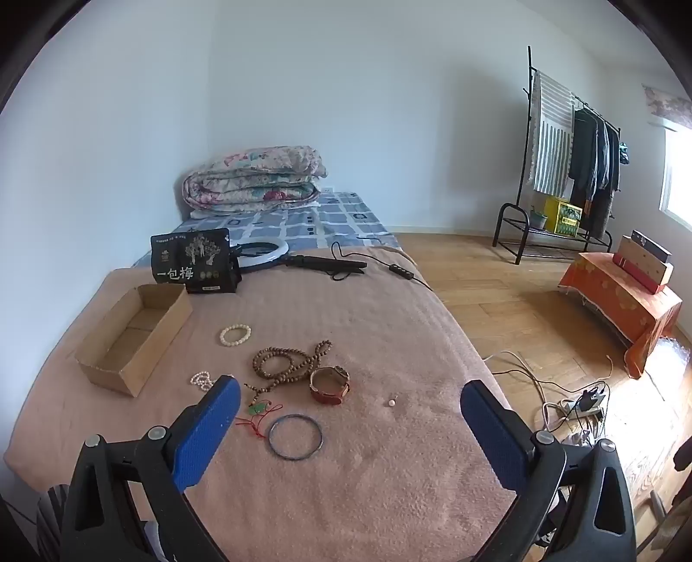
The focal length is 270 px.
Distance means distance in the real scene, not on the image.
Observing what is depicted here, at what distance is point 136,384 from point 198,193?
1126 mm

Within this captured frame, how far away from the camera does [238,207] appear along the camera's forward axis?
1.212 metres

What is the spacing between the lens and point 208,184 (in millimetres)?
1106

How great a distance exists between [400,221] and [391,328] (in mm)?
1586

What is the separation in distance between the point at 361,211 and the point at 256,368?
41.54 inches

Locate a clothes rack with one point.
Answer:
(528,108)

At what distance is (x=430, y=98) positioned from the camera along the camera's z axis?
1394mm

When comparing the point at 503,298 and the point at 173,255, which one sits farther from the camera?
the point at 503,298

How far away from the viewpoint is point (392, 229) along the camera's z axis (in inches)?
76.25

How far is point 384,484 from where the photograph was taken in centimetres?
25.2

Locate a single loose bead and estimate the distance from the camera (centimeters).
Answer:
(391, 403), 35.2 centimeters

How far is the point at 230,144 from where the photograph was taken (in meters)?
1.407

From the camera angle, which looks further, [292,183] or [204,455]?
[292,183]

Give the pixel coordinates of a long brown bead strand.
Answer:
(288, 363)

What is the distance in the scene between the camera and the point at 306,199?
1279 millimetres

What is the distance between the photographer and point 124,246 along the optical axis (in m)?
0.713

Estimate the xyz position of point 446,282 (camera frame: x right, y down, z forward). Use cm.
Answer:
(51.4, -9.3, 132.9)

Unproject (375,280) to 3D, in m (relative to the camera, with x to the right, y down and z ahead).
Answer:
(0.067, -0.048, 0.647)

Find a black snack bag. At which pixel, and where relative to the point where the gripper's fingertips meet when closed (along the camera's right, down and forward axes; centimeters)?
(192, 261), offset (-37.0, -12.9, 42.4)

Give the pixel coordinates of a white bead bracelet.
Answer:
(235, 334)

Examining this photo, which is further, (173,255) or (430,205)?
(430,205)

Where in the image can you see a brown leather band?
(330, 384)

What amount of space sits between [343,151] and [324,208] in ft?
1.934
